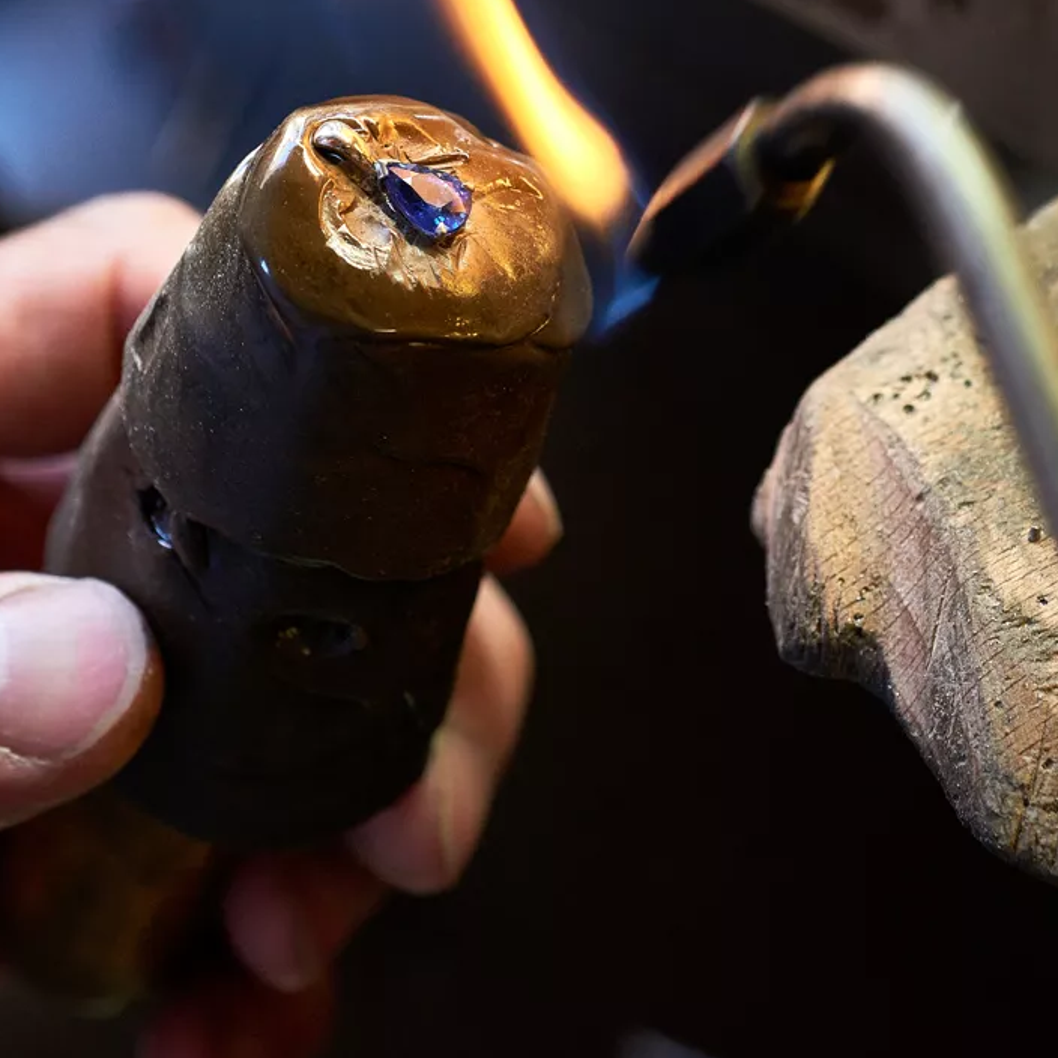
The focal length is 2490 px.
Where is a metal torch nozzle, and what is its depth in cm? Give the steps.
Position in the image: (726, 194)
Edges: (630, 259), (825, 149)
Span in pixels = sqrt((825 - 630)^2 + (259 - 149)^2) = 224 px
Physical span: about 2.2 cm
Depth = focal length * physical span / span in pixels = 2490 * 2.2 / 224 = 24.5 cm
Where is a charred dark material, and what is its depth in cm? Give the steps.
Position in the image: (326, 459)
Edges: (218, 837), (429, 110)
Span in pixels = sqrt((429 - 218)^2 + (837 - 110)^2) = 757 px
Physical span: about 6.7 cm
Depth = focal length * physical span / span in pixels = 2490 * 6.7 / 757 = 22.0 cm
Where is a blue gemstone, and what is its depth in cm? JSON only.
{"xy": [424, 199], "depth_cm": 21.1}
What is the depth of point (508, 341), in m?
0.212
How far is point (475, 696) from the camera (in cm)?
34.3
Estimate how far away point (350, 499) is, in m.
0.219
